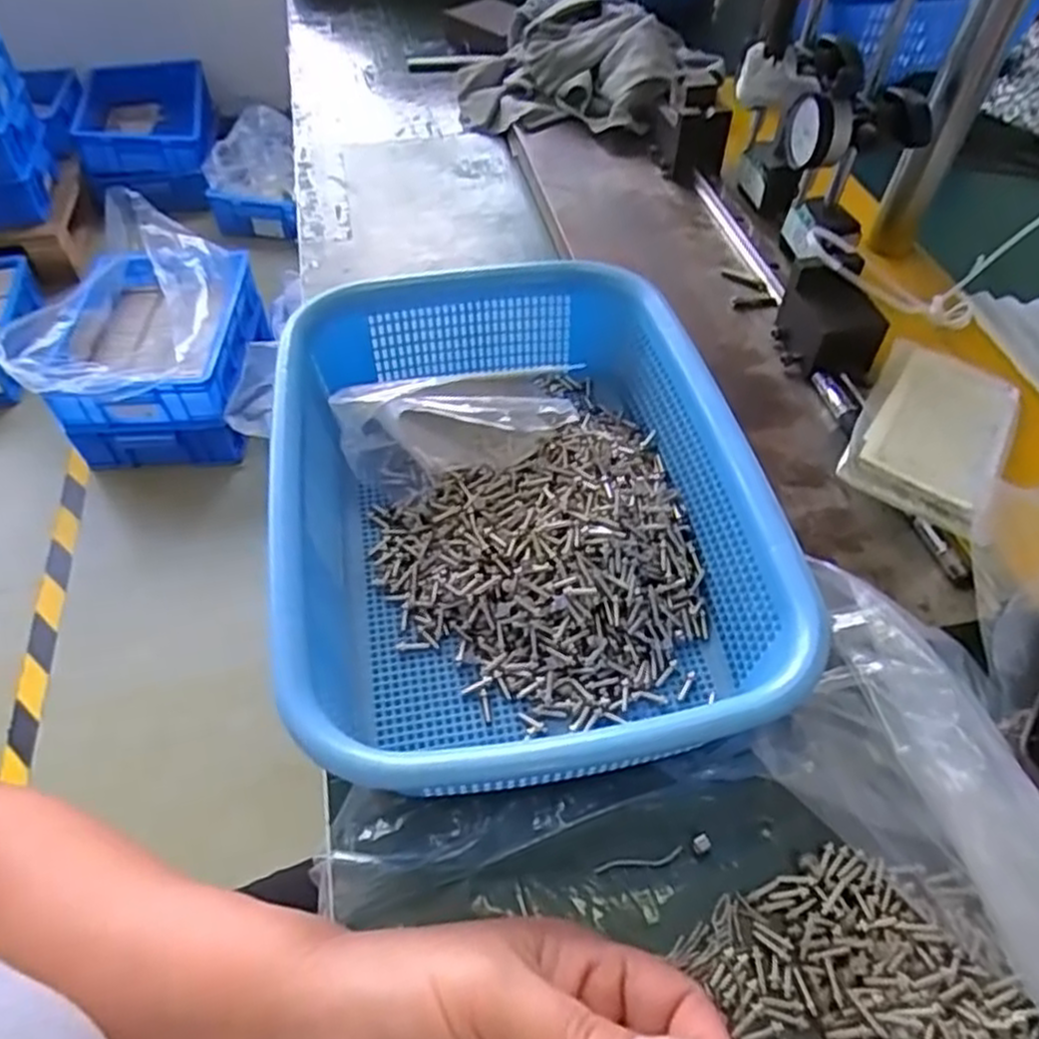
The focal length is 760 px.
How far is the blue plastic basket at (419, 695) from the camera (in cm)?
36.9
